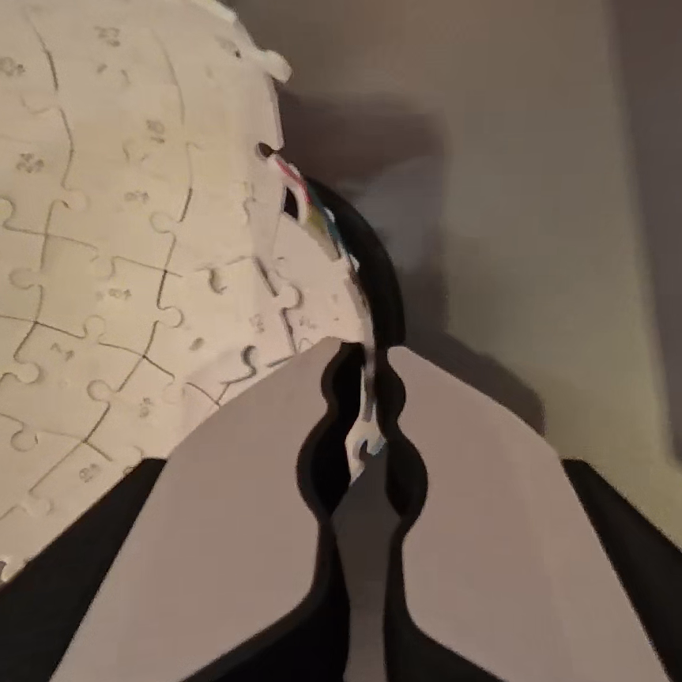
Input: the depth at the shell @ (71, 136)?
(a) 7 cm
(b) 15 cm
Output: b
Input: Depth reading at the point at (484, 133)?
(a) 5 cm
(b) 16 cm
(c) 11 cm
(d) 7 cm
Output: b
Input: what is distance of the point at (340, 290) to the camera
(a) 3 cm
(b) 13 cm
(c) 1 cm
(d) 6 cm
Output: b
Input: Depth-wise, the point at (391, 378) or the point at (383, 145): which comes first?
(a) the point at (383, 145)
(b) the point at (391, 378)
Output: b
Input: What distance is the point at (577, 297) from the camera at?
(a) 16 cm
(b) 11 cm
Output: a
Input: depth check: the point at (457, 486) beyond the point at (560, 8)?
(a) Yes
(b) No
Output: b
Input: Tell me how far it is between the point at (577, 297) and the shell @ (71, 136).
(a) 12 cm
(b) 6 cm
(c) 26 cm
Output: a
